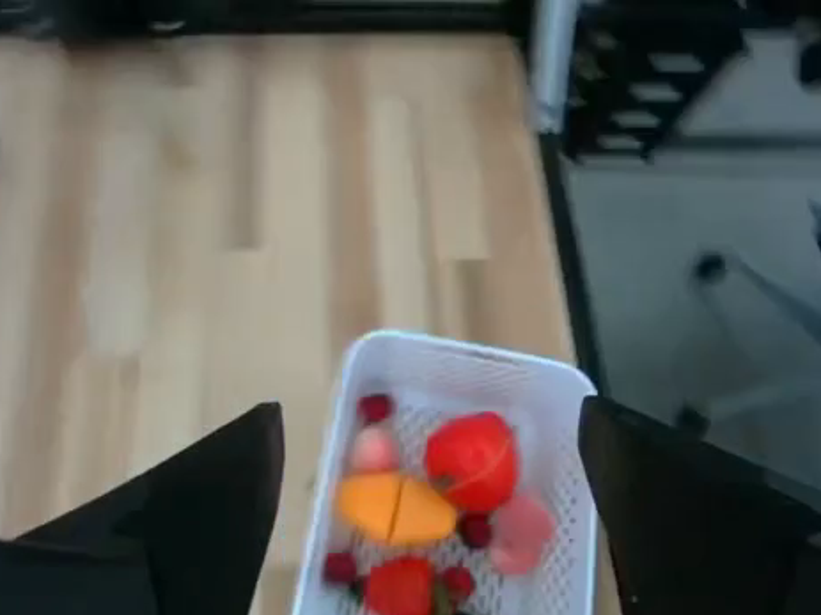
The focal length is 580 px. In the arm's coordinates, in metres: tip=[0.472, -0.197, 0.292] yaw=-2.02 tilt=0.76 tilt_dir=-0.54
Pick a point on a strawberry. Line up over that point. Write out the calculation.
Strawberry: pixel (401, 585)
Going straight down, the gripper lands at: (358, 525)
Offset right in the picture ~ 0.025 m
Offset up in the picture ~ -0.033 m
Picture right, in the arm's axes = (cos(yaw), sin(yaw)) = (cos(-2.02), sin(-2.02)) = (-0.434, -0.901)
Picture up, in the arm's axes = (-sin(yaw), cos(yaw)) = (0.901, -0.434)
Move = offset right * picture right + offset up * picture up = 0.025 * (-0.434, -0.901) + (-0.033) * (0.901, -0.434) = (-0.041, -0.008) m
New position = tip + move = (0.472, -0.197) + (-0.041, -0.008) = (0.431, -0.205) m
Distance to move = sqrt((-0.041)**2 + (-0.008)**2) = 0.042 m
Lined up before moving (within 0.02 m)? 0.042 >= 0.02, so no
